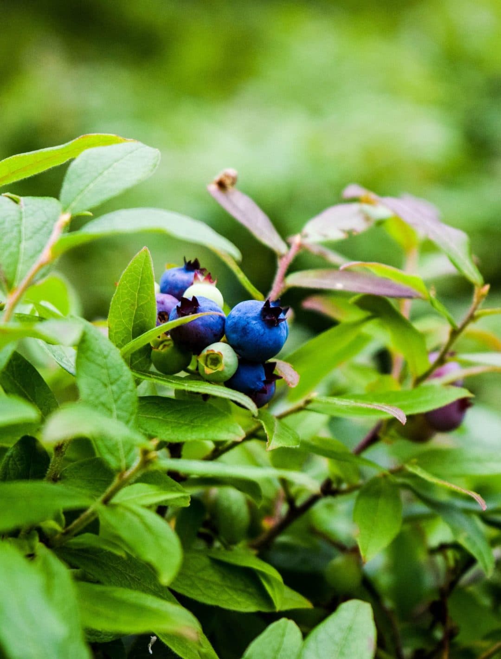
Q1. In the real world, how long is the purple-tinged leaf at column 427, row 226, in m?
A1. 0.029 metres

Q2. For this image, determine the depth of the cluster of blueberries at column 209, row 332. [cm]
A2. 13.1 centimetres

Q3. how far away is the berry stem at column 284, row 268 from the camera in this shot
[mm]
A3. 156 millimetres

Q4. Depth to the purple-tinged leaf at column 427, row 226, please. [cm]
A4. 16.2 centimetres

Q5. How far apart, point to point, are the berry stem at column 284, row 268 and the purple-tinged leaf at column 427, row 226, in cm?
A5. 2.7 centimetres

